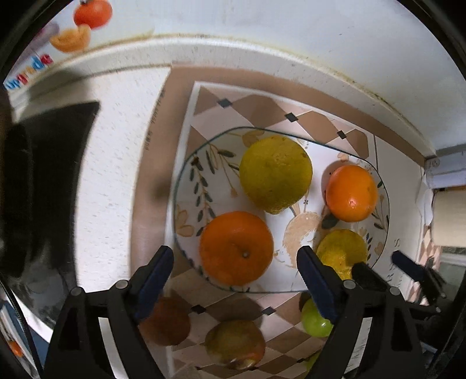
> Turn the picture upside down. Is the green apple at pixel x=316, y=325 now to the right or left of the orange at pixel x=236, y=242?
Left.
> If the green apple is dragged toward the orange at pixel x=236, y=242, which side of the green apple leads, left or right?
Left.
